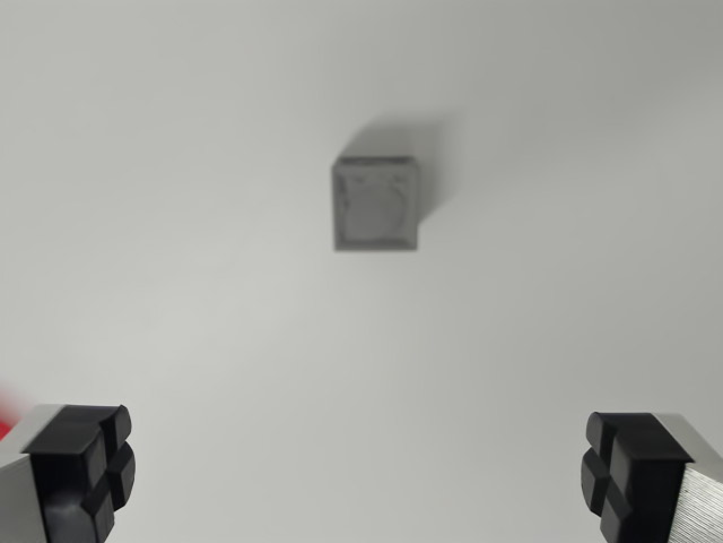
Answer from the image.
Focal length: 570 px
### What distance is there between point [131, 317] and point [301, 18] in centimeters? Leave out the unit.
24.7

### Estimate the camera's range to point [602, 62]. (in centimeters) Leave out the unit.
37.8

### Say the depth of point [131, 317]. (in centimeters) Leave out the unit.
43.3

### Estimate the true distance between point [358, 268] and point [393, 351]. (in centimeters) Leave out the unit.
7.0

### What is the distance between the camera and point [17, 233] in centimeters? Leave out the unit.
41.7

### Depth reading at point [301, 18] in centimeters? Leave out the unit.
37.4

